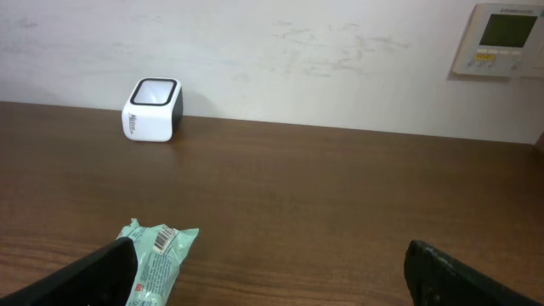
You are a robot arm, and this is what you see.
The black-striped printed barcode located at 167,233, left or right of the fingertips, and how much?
left by 101 mm

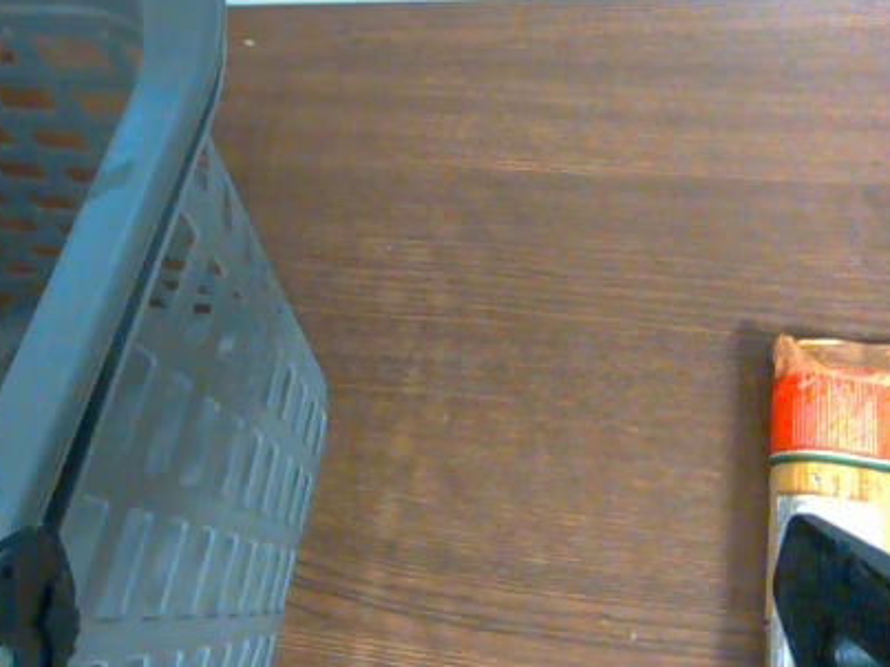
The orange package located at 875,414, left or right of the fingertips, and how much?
right by 211 mm

